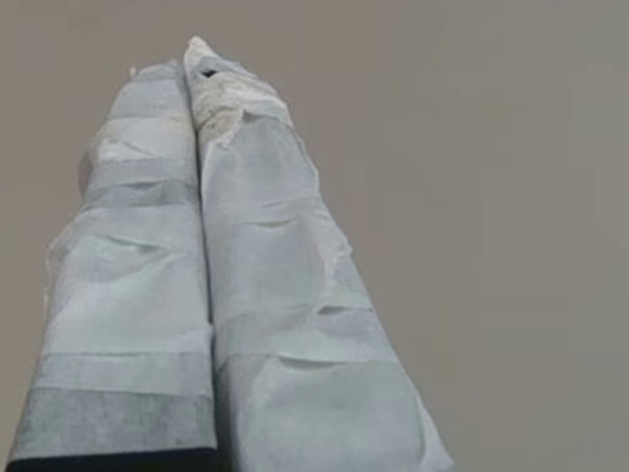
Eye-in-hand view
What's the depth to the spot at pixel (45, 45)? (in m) approx. 0.298 m
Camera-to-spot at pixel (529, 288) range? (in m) approx. 0.277 m
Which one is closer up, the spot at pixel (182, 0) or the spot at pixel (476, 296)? the spot at pixel (476, 296)
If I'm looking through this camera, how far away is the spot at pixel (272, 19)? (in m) approx. 0.319 m
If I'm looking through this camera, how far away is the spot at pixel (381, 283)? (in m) approx. 0.272 m
